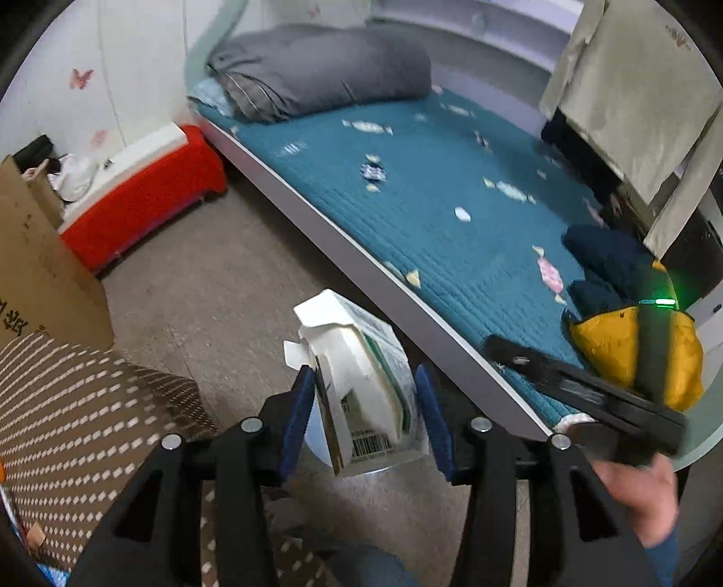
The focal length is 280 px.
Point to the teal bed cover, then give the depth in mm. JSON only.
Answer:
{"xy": [452, 189], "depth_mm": 658}

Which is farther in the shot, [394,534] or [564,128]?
[564,128]

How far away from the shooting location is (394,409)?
0.10 m

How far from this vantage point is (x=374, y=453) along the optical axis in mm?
94

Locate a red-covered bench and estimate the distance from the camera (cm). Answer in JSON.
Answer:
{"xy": [144, 202], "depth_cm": 83.4}

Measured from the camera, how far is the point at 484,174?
0.73m

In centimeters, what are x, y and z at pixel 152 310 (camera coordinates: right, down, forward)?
(-81.5, 3.7, 85.2)

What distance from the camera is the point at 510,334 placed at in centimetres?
45.5

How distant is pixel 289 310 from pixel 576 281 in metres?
0.86

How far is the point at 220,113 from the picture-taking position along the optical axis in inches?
32.41

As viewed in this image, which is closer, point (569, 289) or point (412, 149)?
point (569, 289)

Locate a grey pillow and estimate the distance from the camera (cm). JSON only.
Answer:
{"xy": [316, 72], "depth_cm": 69.5}

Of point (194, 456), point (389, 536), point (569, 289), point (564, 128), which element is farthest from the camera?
point (564, 128)

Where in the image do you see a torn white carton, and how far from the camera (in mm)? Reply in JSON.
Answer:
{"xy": [362, 383], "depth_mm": 98}

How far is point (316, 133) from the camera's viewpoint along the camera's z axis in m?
0.75

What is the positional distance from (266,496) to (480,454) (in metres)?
0.77

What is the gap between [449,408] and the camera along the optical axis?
0.08 metres

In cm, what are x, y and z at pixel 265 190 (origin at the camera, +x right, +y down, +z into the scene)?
(-30.9, -34.9, 78.8)

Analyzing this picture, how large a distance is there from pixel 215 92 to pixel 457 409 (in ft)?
4.45

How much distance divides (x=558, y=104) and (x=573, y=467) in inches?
29.21

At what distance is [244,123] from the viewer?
2.528 feet
